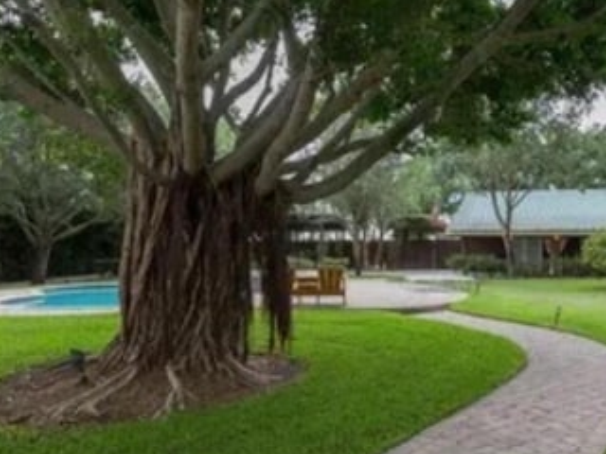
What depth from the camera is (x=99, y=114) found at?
227 inches

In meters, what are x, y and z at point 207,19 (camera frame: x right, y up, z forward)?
(-1.08, 2.43, 7.61)

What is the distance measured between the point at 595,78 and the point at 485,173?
740 inches

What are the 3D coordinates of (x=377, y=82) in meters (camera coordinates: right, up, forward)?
(0.68, 1.27, 5.44)

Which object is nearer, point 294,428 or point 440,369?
point 294,428

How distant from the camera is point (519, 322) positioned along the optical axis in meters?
11.4

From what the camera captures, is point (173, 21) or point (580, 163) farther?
point (580, 163)

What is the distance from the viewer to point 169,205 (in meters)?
6.55

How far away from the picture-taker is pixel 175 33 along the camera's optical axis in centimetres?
529

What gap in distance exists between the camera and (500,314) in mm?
12366

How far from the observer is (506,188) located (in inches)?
1029

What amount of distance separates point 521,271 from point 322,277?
636 inches

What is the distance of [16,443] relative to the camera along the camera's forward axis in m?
5.05

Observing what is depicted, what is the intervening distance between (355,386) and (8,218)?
20207mm

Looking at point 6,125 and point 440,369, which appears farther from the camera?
point 6,125

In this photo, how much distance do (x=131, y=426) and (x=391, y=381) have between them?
108 inches

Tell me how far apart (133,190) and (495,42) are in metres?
4.09

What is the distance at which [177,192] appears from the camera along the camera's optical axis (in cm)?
653

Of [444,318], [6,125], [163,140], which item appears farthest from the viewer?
[6,125]

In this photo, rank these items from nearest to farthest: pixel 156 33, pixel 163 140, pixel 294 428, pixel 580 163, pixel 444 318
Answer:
pixel 294 428, pixel 163 140, pixel 156 33, pixel 444 318, pixel 580 163

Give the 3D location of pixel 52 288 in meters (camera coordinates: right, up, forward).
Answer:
(-8.14, -2.07, 21.65)

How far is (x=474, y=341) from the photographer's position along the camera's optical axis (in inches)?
359

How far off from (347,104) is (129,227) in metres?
2.84
